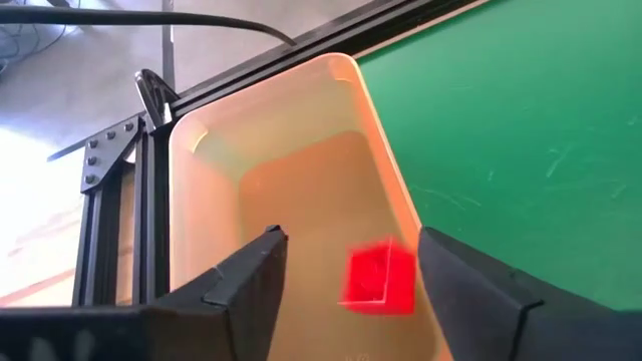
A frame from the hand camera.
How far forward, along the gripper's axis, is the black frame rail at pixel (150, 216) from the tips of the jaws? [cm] Estimated 15.5 cm.
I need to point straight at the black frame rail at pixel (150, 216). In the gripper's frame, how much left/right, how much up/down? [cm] Move the gripper 16.0 cm to the left and 6.6 cm down.
